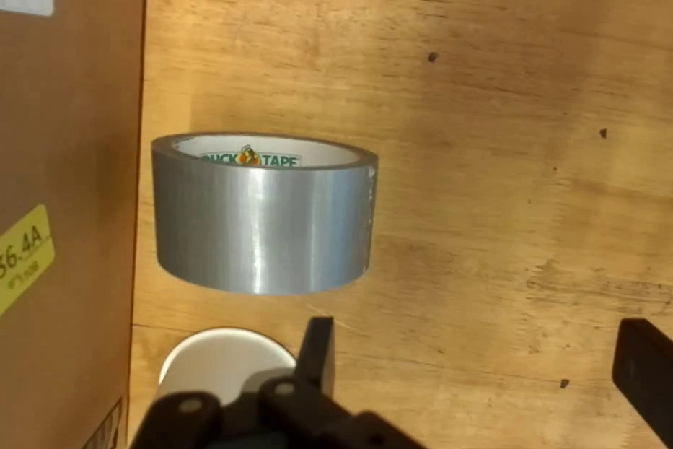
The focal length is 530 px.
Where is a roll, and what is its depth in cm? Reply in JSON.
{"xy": [264, 197], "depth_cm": 18.1}
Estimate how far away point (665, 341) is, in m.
0.14
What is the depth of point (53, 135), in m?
0.20
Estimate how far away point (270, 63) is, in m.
0.25
